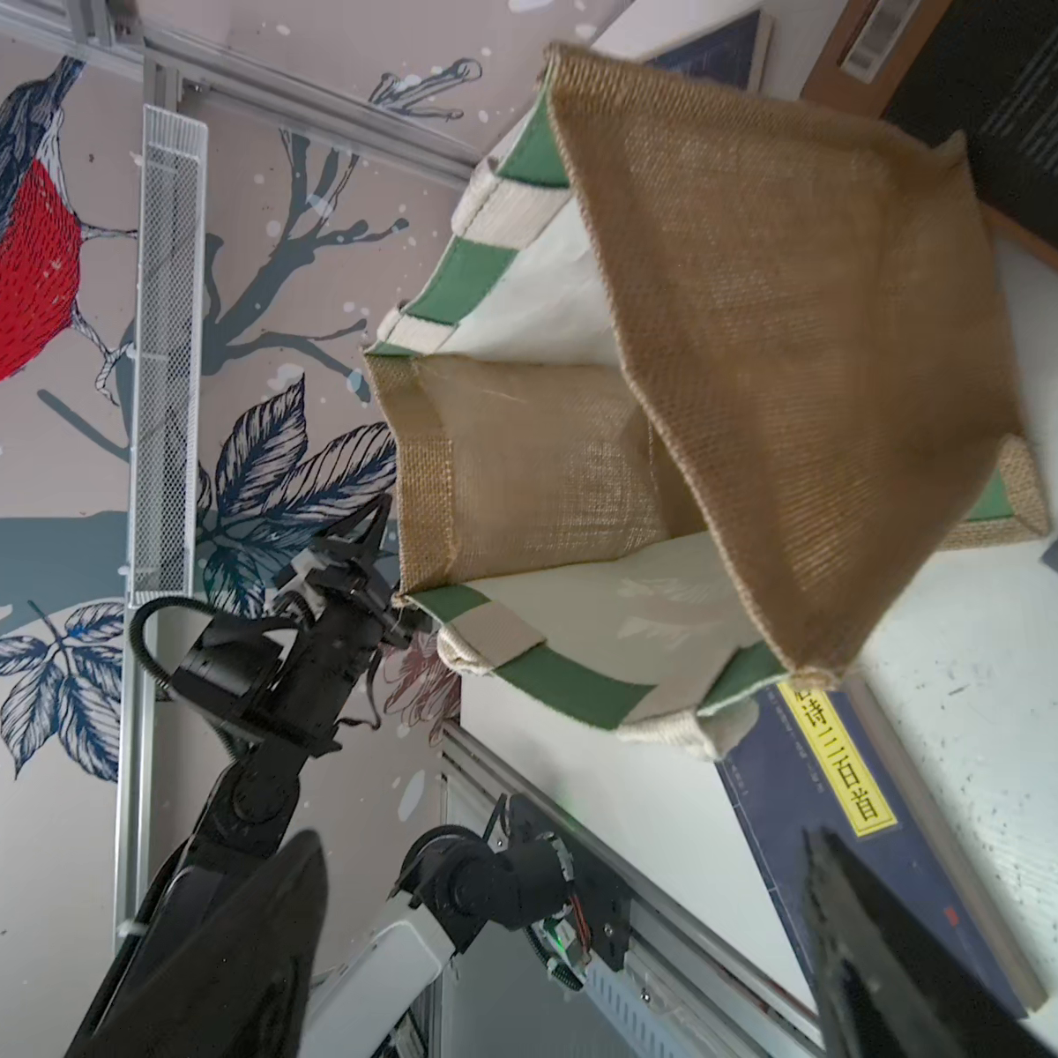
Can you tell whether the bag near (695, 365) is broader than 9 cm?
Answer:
yes
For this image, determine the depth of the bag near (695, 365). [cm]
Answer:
17.6
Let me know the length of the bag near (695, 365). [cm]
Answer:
33.8
